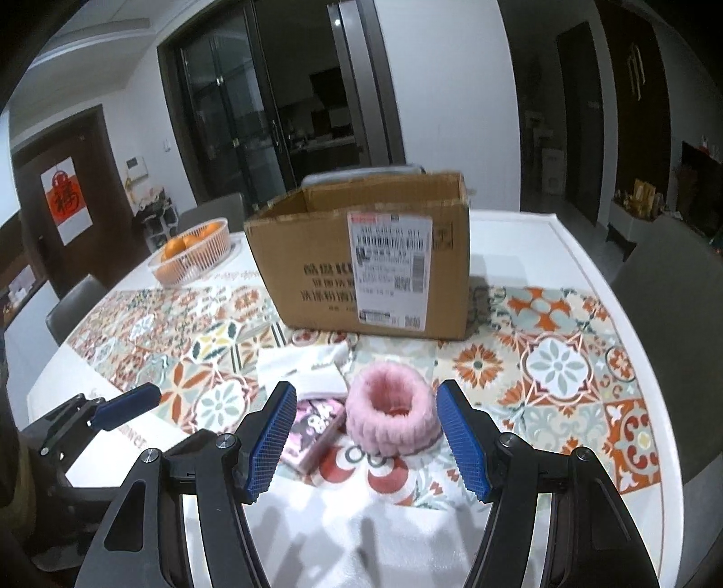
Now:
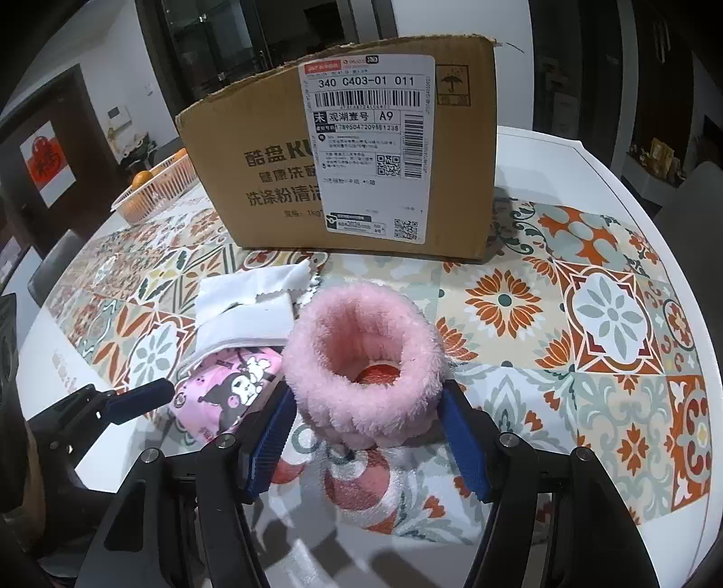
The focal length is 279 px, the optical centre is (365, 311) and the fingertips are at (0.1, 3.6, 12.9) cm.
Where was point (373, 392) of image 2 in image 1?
[398, 419]
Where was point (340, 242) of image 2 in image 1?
[366, 328]
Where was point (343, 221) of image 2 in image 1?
[370, 316]
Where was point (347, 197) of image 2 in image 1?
[374, 301]
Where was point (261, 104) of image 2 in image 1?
[319, 236]
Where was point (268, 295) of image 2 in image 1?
[321, 365]
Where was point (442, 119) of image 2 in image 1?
[436, 257]
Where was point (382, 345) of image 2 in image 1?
[400, 396]
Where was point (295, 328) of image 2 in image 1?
[352, 387]
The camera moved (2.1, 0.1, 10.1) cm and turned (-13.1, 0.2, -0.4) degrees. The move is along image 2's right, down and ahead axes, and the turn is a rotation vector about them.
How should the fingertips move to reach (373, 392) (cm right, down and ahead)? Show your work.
Match in image 1: (398, 419)
Lens distortion: too large to triangulate
Estimated depth ~ 9.8 cm
Right of the camera = (x - centre x) * depth / focal length = (373 - 365) * 9.8 / 279 = 0.3 cm
Down from the camera = (y - centre y) * depth / focal length = (392 - 311) * 9.8 / 279 = 2.8 cm
From the fingertips = (right, down, depth) - fingertips = (0.3, 2.8, 9.8) - (0.1, 3.6, 12.9) = (0.2, -0.8, -3.1) cm
Between the fingers? maybe
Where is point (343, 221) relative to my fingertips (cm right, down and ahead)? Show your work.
Match in image 1: (370, 316)
Lens distortion: too large to triangulate
Estimated depth ~ 19.2 cm
Right of the camera ~ -1.6 cm
Down from the camera ~ -6.4 cm
From the fingertips = (right, down, depth) - fingertips = (-1.6, -6.4, 19.2) - (0.1, 3.6, 12.9) = (-1.7, -10.0, 6.3) cm
Between the fingers? no
